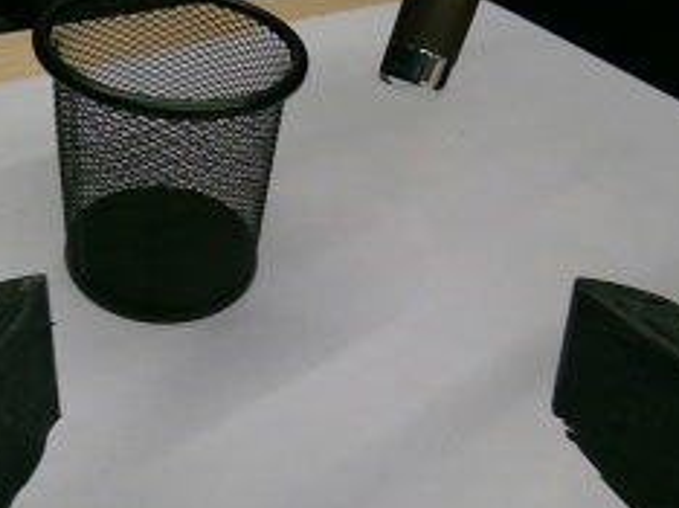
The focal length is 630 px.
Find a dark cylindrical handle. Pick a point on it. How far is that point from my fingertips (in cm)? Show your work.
Where the fingertips would meet: pixel (324, 346), depth ≈ 11.2 cm
Dark cylindrical handle: pixel (448, 10), depth ≈ 15.4 cm
Forward = object depth - fingertip depth = 15.4 - 11.2 = 4.2 cm
Right of the fingertips ≈ 3.5 cm
Down from the fingertips ≈ -8.0 cm
Straight-line distance = sqrt(forward^2 + right^2 + down^2) = sqrt(4.2^2 + 3.5^2 + (-8.0)^2) = 9.7 cm
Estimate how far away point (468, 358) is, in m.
0.265
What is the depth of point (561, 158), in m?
0.392
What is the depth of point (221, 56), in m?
0.244
